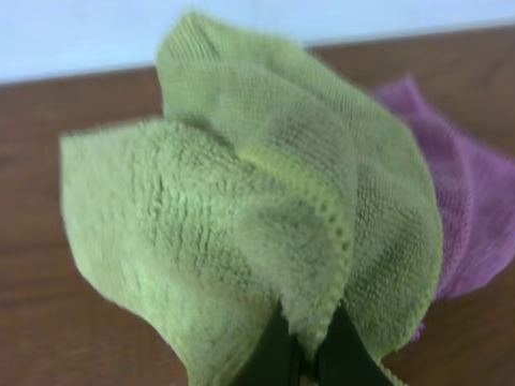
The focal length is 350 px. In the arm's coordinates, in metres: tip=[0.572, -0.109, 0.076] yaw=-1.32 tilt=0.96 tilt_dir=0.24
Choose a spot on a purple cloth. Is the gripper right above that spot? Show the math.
Purple cloth: pixel (486, 183)
Where the gripper would land: (300, 350)
Offset right in the image ≈ 0.106 m
Offset up in the image ≈ 0.087 m
Image right, in the arm's axes = (cos(yaw), sin(yaw)) = (cos(-1.32), sin(-1.32)) = (0.248, -0.969)
Image up, in the arm's axes = (-sin(yaw), cos(yaw)) = (0.969, 0.248)
Move = offset right × image right + offset up × image up = 0.106 × (0.248, -0.969) + 0.087 × (0.969, 0.248) = (0.111, -0.081) m
Goal = tip + move = (0.572, -0.109) + (0.111, -0.081) = (0.683, -0.190) m
Distance to move = √(0.111² + (-0.081)²) = 0.137 m
Lined up (within 0.02 m)? 0.137 ≥ 0.02, so no
